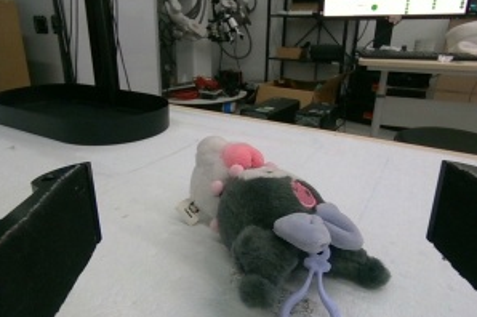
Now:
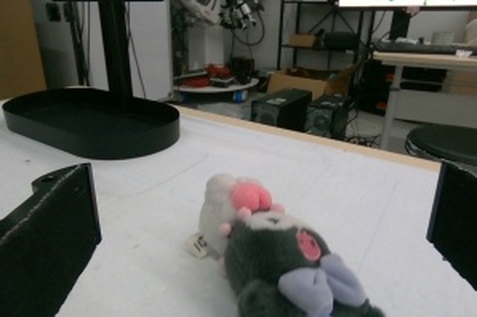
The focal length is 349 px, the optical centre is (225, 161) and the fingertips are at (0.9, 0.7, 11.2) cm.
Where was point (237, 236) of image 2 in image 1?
[230, 189]
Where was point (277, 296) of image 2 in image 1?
[273, 239]
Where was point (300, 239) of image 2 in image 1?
[294, 187]
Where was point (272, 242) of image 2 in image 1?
[266, 189]
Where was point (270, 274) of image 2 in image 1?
[264, 219]
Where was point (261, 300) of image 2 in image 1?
[256, 242]
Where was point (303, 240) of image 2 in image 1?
[297, 189]
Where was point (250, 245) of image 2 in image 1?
[243, 194]
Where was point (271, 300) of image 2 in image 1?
[266, 242]
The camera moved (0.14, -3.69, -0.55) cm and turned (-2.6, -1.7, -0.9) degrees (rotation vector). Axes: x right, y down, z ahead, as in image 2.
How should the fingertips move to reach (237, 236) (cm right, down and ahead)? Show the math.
Match in image 1: (230, 189)
Lens distortion: small
With the camera's turn undone = (230, 189) rotated by (2.6, 1.7, 0.9) degrees = (240, 173)
Shift in y = 173 - 236 = -63 px
Pixels from centre = 173 - 161 = 12 px
Depth = (focal length * move down - pixels from centre * move ahead) / shift = (349 * (-3.69) - 12 * (-0.55)) / (-63) = (-1287.81 - (-6.6)) / (-63) = -1281.21 / (-63) = 20.3 cm
Right of the camera = (x - centre x) * depth / focal length = (237 - 225) * 20.3 / 349 = 0.7 cm
Down from the camera = (y - centre y) * depth / focal length = (236 - 161) * 20.3 / 349 = 4.4 cm
From the fingertips = (right, down, depth) - fingertips = (0.7, 4.4, 20.3) - (0.9, 0.7, 11.2) = (-0.2, 3.7, 9.1) cm
Between the fingers? no
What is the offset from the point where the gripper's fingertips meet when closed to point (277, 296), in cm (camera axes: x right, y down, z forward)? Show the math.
Match in image 1: (273, 239)
Lens distortion: small
With the camera's turn undone = (273, 239) rotated by (2.6, 1.7, 0.9) degrees = (282, 224)
Shift in y = 224 - 296 = -72 px
Pixels from centre = 224 - 161 = 63 px
Depth = (focal length * move down - pixels from centre * move ahead) / shift = (349 * (-3.69) - 63 * (-0.55)) / (-72) = (-1287.81 - (-34.65)) / (-72) = -1253.16 / (-72) = 17.4 cm
Right of the camera = (x - centre x) * depth / focal length = (277 - 225) * 17.4 / 349 = 2.6 cm
Down from the camera = (y - centre y) * depth / focal length = (296 - 161) * 17.4 / 349 = 6.7 cm
From the fingertips = (right, down, depth) - fingertips = (2.6, 6.7, 17.4) - (0.9, 0.7, 11.2) = (1.7, 6.0, 6.2) cm
Between the fingers? no
